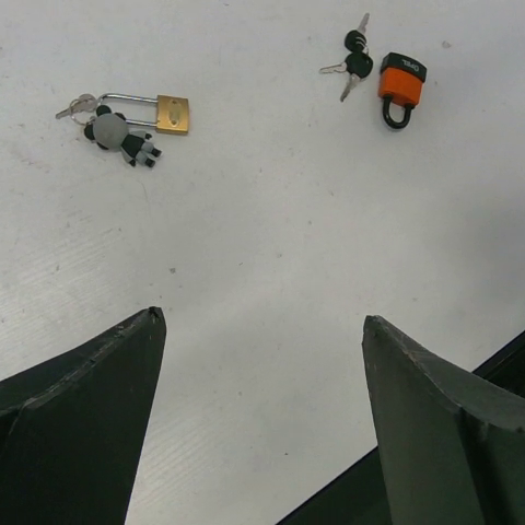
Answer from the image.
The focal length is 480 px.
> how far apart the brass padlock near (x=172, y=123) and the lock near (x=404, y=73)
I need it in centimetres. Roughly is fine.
24
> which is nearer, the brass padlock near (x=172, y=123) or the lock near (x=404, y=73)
brass padlock
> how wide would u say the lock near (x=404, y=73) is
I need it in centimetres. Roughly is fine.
4
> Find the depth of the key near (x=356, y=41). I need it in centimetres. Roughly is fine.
47
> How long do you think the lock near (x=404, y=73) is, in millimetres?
70
